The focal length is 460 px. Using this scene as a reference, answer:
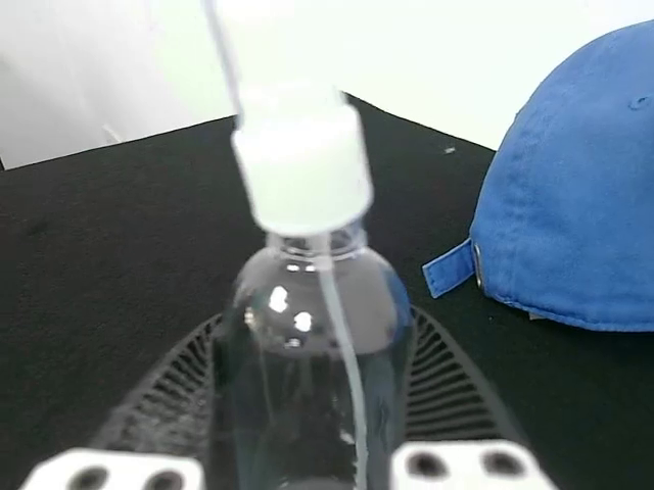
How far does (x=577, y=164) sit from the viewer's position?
7.46 inches

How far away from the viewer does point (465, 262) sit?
9.30 inches

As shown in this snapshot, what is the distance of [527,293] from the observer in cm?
21.0
